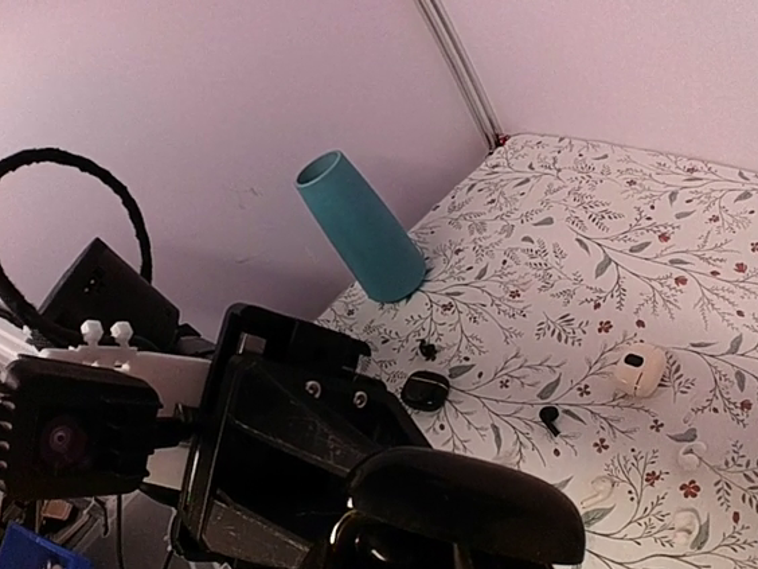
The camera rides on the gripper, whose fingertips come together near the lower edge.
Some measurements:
So is the lid at pixel (x=468, y=505) left of the fingers, or right of them?
=> right
up or down in the picture so the gripper points at the lid at pixel (x=468, y=505)
=> up
